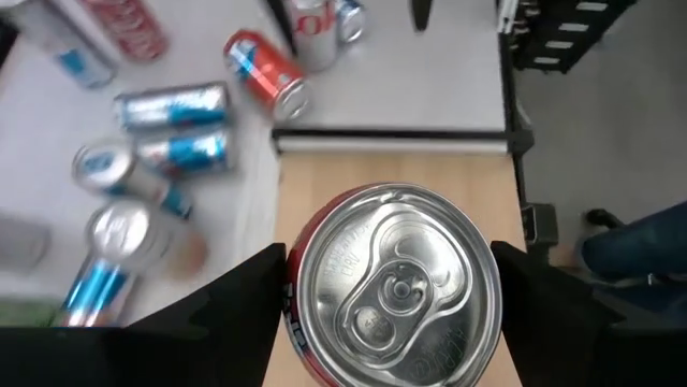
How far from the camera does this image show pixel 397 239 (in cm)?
8.7

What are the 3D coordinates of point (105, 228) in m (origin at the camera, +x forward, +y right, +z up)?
(0.295, -0.207, -0.027)

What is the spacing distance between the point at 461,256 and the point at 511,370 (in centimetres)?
20.4

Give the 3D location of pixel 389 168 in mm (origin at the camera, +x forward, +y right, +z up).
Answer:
(288, 35, 24)

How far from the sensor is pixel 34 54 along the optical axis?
504mm

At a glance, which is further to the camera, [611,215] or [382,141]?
[611,215]

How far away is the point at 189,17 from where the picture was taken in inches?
20.93

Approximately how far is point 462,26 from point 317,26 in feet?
0.806

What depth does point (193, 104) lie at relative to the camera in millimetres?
425

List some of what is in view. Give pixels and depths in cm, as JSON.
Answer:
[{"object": "red canned beverage", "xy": [392, 285], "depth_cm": 8.5}]

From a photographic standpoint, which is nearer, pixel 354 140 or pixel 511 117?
pixel 354 140

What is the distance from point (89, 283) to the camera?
1.154 ft

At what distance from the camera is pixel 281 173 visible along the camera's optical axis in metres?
0.287

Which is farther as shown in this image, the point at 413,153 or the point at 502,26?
the point at 502,26

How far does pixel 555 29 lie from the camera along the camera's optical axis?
632 mm

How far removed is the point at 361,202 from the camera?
0.292 feet

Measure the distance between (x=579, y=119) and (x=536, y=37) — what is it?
986 millimetres

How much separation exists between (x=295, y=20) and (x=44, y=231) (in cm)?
39.5
